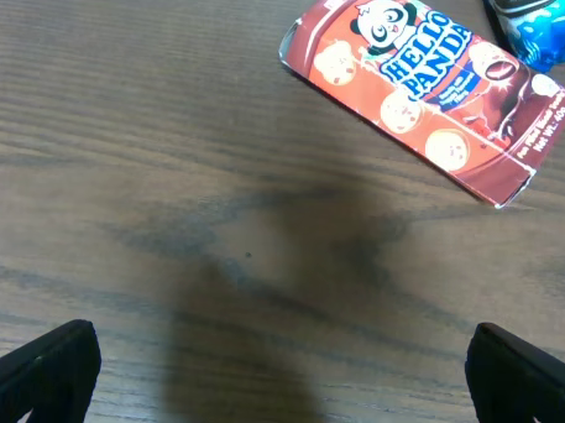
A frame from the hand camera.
Tell me how far the end effector's fingertips are from the Hello Panda box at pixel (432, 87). Roughly is fine.
The gap from the gripper tips to the Hello Panda box is around 16 centimetres.
